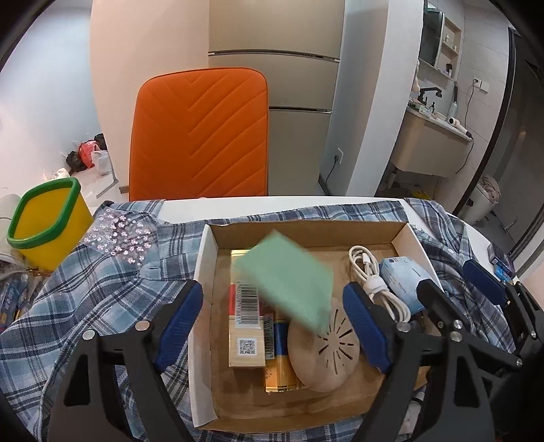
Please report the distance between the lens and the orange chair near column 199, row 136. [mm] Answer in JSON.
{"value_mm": 416}

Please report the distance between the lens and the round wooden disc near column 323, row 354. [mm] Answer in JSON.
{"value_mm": 121}

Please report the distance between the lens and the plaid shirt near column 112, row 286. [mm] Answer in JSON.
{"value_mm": 158}

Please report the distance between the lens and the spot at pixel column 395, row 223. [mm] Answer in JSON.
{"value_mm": 225}

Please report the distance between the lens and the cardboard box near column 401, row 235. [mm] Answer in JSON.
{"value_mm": 230}

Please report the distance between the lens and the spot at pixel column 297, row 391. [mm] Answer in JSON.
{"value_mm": 131}

